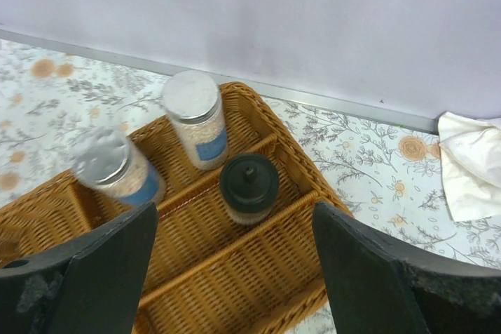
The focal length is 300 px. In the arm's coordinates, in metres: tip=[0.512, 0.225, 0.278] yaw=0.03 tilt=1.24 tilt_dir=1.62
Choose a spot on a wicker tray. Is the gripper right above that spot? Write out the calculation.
Wicker tray: pixel (235, 281)
Where the gripper would land: (243, 256)
Gap right in the picture ≈ -0.011 m
Gap up in the picture ≈ -0.031 m
Picture right, in the arm's axes = (cos(yaw), sin(yaw)) = (cos(0.03), sin(0.03)) = (1.000, 0.030)
Picture up, in the arm's axes = (-sin(yaw), cos(yaw)) = (-0.030, 1.000)
Move = gap right · picture right + gap up · picture up = -0.011 · (1.000, 0.030) + (-0.031) · (-0.030, 1.000) = (-0.010, -0.031) m
New position = tip + move = (0.512, 0.225) + (-0.010, -0.031) = (0.502, 0.194) m
Length of the move = √((-0.010)² + (-0.031)²) = 0.033 m
Lined up (within 0.02 m)? 0.033 ≥ 0.02, so no
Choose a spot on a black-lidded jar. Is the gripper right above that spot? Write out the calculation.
Black-lidded jar: pixel (249, 176)
Where the gripper would land: (243, 256)
Gap right in the picture ≈ 0.009 m
Gap up in the picture ≈ 0.066 m
Picture right, in the arm's axes = (cos(yaw), sin(yaw)) = (cos(0.03), sin(0.03)) = (1.000, 0.030)
Picture up, in the arm's axes = (-sin(yaw), cos(yaw)) = (-0.030, 1.000)
Move = gap right · picture right + gap up · picture up = 0.009 · (1.000, 0.030) + 0.066 · (-0.030, 1.000) = (0.007, 0.066) m
New position = tip + move = (0.512, 0.225) + (0.007, 0.066) = (0.519, 0.291) m
Length of the move = √(0.007² + 0.066²) = 0.066 m
Lined up (within 0.02 m)? 0.066 ≥ 0.02, so no
